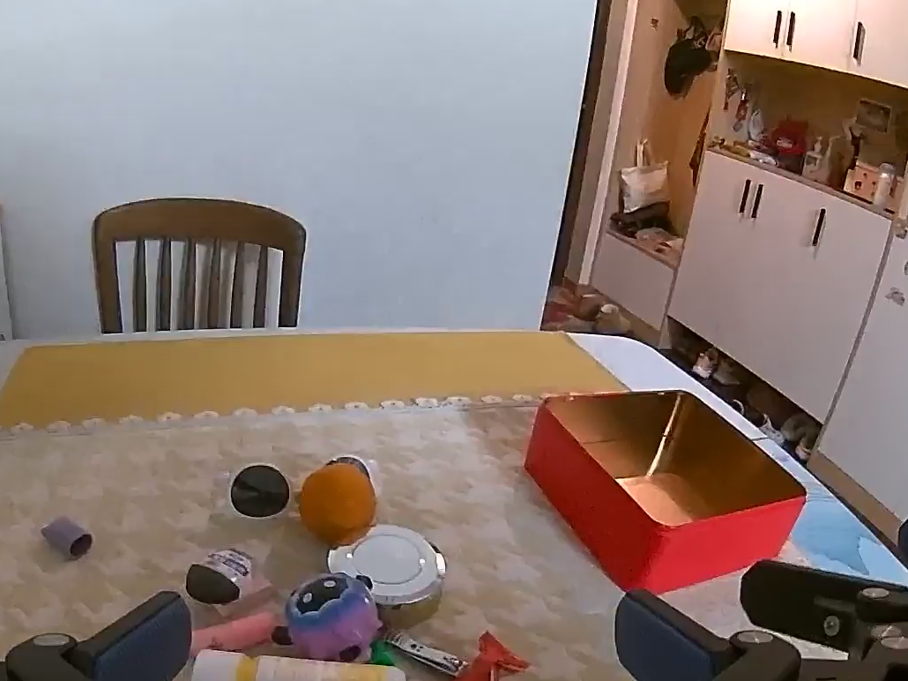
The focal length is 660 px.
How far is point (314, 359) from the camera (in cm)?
70.1
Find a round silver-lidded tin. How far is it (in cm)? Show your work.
Location: (403, 566)
Edges: (361, 538), (436, 608)
Span in pixels = sqrt((436 - 361)^2 + (608 - 538)^2) = 103 px
True span ≈ 6.8 cm
Depth = focal length * true span / span in pixels = 660 * 6.8 / 103 = 43.6 cm
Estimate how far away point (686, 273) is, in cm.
263.9
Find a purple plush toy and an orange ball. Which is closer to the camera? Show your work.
Purple plush toy: pixel (334, 622), depth ≈ 34.5 cm
Orange ball: pixel (339, 498), depth ≈ 43.8 cm
Comparison: 34.5 < 43.8
Closer to the camera: purple plush toy
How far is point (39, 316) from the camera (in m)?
1.241
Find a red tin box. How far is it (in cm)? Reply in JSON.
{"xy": [673, 498], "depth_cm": 57.3}
